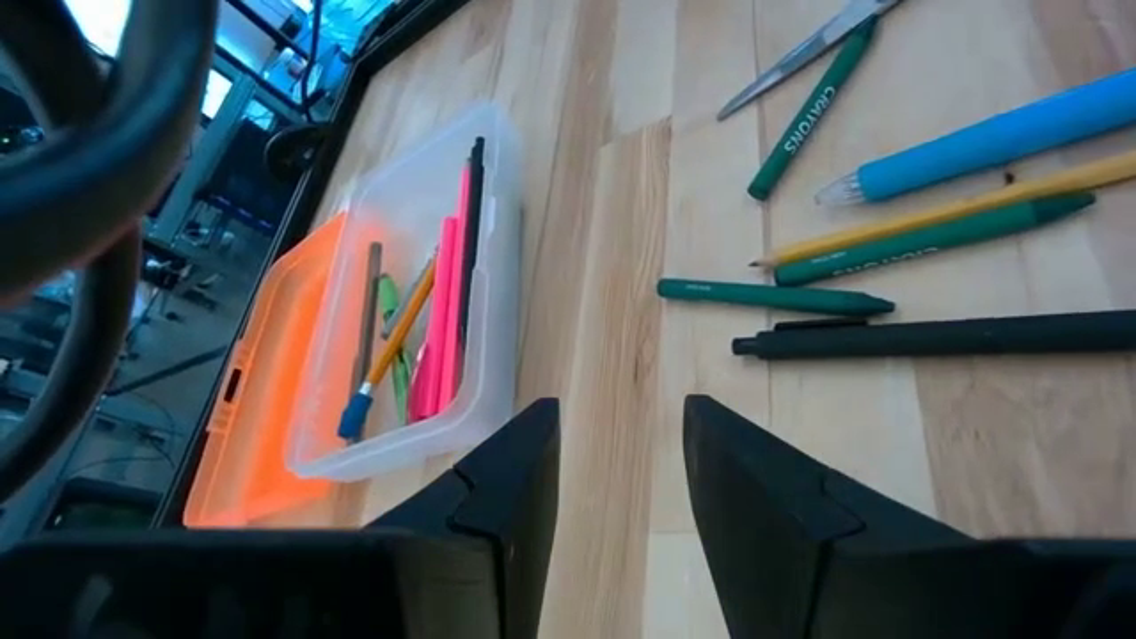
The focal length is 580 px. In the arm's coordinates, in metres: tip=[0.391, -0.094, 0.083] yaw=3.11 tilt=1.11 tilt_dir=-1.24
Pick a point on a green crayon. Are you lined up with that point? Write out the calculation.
Green crayon: pixel (1026, 215)
Spot straight below the gripper: (785, 542)
Error right in the image ~ 0.090 m
Error up in the image ~ 0.071 m
Image right, in the arm's axes = (cos(yaw), sin(yaw)) = (cos(3.11), sin(3.11)) = (-1.000, 0.032)
Image up, in the arm's axes = (-sin(yaw), cos(yaw)) = (-0.032, -1.000)
Move = error right * image right + error up * image up = 0.090 * (-1.000, 0.032) + 0.071 * (-0.032, -1.000) = (-0.092, -0.068) m
New position = tip + move = (0.391, -0.094) + (-0.092, -0.068) = (0.299, -0.162) m
Length of the move = sqrt((-0.092)**2 + (-0.068)**2) = 0.114 m
Lined up (within 0.02 m)? 0.114 >= 0.02, so no
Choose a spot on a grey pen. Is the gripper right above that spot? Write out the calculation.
Grey pen: pixel (829, 29)
Spot straight below the gripper: (785, 542)
Error right in the image ~ 0.070 m
Error up in the image ~ 0.197 m
Image right, in the arm's axes = (cos(yaw), sin(yaw)) = (cos(3.11), sin(3.11)) = (-1.000, 0.032)
Image up, in the arm's axes = (-sin(yaw), cos(yaw)) = (-0.032, -1.000)
Move = error right * image right + error up * image up = 0.070 * (-1.000, 0.032) + 0.197 * (-0.032, -1.000) = (-0.076, -0.195) m
New position = tip + move = (0.391, -0.094) + (-0.076, -0.195) = (0.315, -0.289) m
Length of the move = sqrt((-0.076)**2 + (-0.195)**2) = 0.209 m
Lined up (within 0.02 m)? 0.209 >= 0.02, so no
